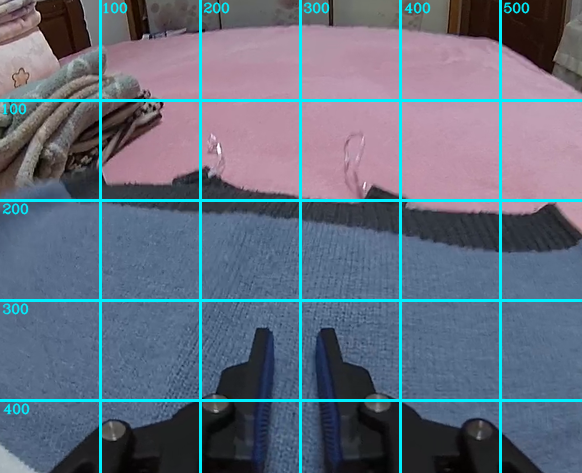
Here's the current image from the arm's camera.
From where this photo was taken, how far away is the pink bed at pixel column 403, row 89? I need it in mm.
449

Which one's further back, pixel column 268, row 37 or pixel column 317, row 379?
pixel column 268, row 37

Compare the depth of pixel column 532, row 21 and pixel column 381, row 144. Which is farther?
pixel column 532, row 21

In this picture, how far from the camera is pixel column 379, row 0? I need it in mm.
1565

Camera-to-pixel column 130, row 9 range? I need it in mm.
1796

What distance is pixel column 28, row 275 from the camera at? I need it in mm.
164

